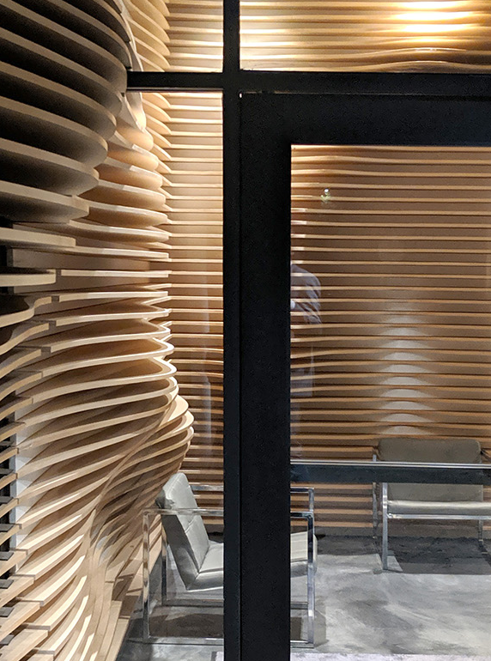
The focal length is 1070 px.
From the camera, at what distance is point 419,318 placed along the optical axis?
370 centimetres

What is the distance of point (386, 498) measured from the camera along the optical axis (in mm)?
3728

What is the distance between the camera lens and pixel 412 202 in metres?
3.68

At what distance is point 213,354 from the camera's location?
3.68m

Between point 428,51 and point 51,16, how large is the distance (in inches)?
63.6

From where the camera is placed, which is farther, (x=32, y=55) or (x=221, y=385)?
(x=221, y=385)

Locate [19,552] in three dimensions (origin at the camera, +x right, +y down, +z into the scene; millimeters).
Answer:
(-615, 603, 2895)

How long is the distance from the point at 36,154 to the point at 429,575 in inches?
87.4

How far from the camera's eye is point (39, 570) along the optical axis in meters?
2.99

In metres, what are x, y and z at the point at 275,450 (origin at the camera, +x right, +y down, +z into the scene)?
(0.10, 0.42, 3.71)

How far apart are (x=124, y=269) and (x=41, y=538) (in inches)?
37.4

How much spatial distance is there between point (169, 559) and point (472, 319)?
4.40 feet

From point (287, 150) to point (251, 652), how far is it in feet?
5.71

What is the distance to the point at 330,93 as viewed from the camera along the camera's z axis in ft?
11.9

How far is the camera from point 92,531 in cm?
351

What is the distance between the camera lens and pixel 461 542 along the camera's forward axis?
372 cm

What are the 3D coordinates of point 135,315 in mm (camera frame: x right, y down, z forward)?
(-356, -48, 3467)

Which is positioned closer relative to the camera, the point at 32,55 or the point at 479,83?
the point at 32,55

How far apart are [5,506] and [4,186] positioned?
3.31ft

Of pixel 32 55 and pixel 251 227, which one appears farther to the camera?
pixel 251 227

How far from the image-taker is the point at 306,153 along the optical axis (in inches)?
145
